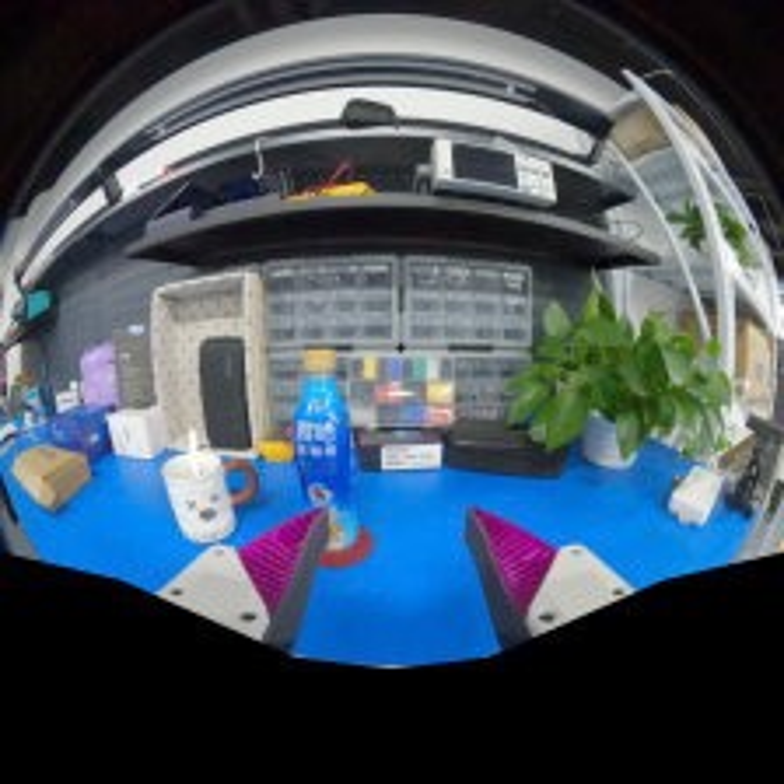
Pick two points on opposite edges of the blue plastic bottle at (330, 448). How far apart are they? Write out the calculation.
Real size ≈ 5.3 cm
Endpoints: (295, 452), (351, 447)
Size in pixels = √((351 - 295)² + (452 - 447)²) = 56 px
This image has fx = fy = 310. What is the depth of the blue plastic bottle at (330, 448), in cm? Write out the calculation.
Depth = focal length × real size / size in pixels = 310 × 5.3 / 56 = 29.3 cm
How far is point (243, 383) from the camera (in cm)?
51.6
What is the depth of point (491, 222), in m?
0.47
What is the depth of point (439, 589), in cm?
25.2
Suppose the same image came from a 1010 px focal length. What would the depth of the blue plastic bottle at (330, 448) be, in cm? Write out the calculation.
Depth = focal length × real size / size in pixels = 1010 × 5.3 / 56 = 95.6 cm
